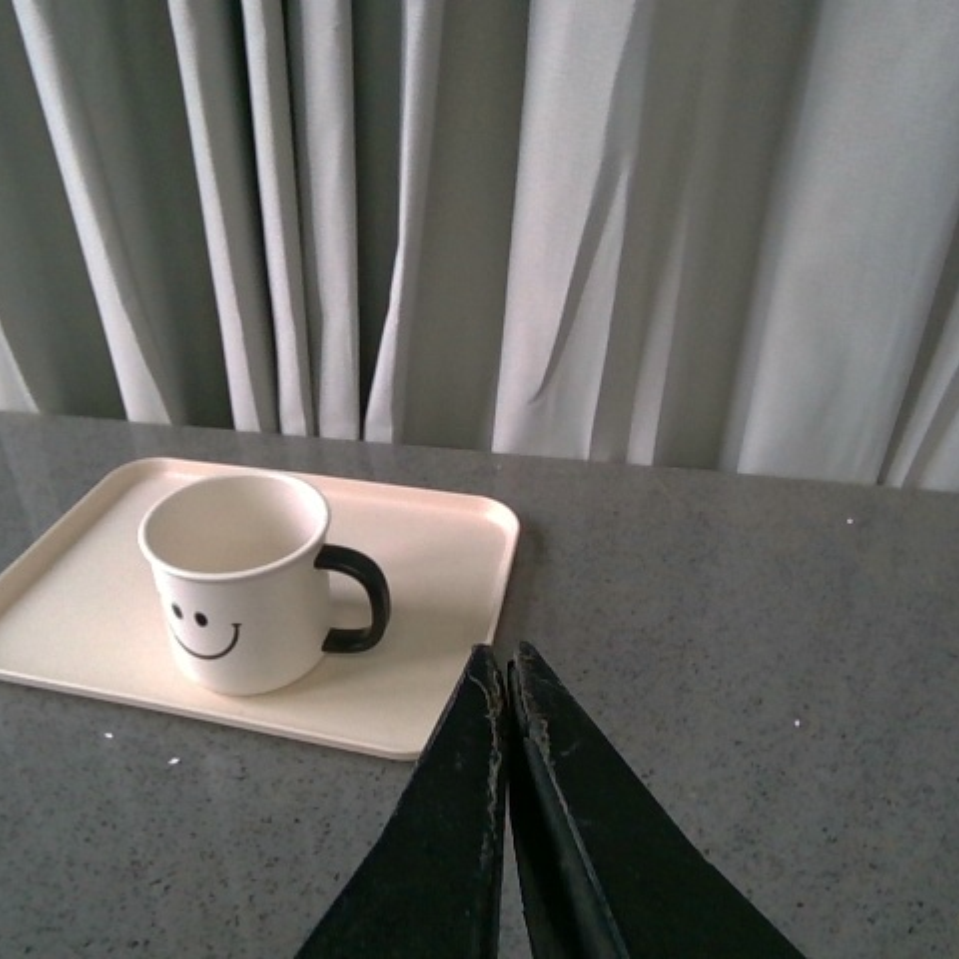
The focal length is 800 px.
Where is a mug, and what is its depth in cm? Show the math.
Location: (232, 544)
Edges: (232, 476), (299, 677)
Apparent span = sqrt((299 - 232)**2 + (677 - 476)**2) = 212 px
True span ~ 11.6 cm
Distance from the camera = focal length * true span / apparent span = 800 * 11.6 / 212 = 43.8 cm
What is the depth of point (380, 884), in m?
0.062
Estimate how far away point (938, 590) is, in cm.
48.9
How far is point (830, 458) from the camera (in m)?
0.579
